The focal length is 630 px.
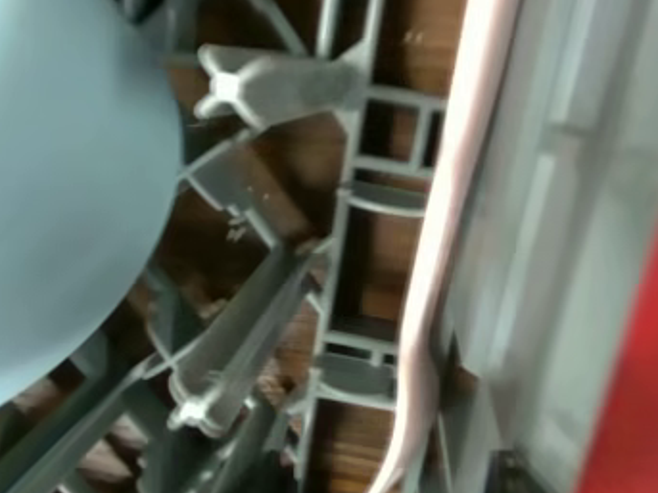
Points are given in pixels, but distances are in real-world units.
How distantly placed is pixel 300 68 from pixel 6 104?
0.04 meters

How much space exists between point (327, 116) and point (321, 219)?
31mm

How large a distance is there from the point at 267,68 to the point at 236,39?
84 millimetres

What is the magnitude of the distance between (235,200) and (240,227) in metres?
0.03

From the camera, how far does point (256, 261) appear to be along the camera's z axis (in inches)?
7.63

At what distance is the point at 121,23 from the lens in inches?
4.71

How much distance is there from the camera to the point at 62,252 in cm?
10.6

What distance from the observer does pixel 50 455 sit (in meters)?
0.16

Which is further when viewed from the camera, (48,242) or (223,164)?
(223,164)

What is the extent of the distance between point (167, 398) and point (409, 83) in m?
0.12

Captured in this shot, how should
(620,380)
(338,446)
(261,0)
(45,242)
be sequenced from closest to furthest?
(45,242) → (261,0) → (620,380) → (338,446)

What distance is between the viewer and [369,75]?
15.9cm

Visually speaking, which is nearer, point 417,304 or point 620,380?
point 417,304

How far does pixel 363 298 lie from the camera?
19.1cm

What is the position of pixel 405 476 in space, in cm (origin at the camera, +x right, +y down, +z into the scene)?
(2.5, 7.3, 19.4)

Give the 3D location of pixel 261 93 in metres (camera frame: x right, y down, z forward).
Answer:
(-0.010, -0.023, 0.094)

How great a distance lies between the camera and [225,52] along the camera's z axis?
0.09 meters

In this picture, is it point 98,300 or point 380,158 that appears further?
point 380,158

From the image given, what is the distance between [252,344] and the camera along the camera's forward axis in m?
0.13

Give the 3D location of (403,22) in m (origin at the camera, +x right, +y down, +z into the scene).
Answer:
(0.021, -0.060, 0.168)

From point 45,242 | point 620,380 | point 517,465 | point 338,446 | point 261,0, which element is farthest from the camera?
point 338,446

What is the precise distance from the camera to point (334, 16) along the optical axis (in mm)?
159

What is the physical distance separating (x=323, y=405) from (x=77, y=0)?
0.459 feet
